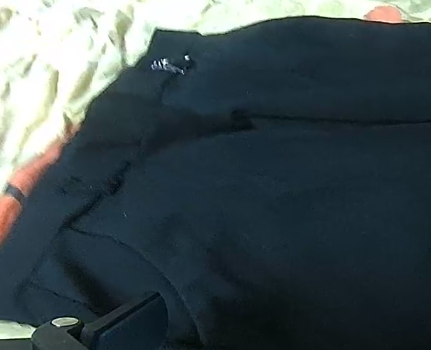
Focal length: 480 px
the point at (54,9) to the point at (186,226) depth separation ... 388 mm
camera-to-black pants at pixel (395,204) distance ... 211 mm
depth at the point at (384,345) ... 158 mm
